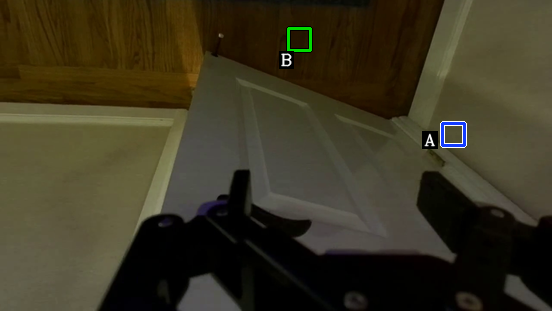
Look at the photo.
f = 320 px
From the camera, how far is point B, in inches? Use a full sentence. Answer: As far as I can tell, point B is 44.5 inches from the camera.
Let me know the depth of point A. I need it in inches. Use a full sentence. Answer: Point A sits 43.1 inches from the camera.
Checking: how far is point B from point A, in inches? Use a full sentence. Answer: The direct distance between point B and point A works out to 24.8 inches.
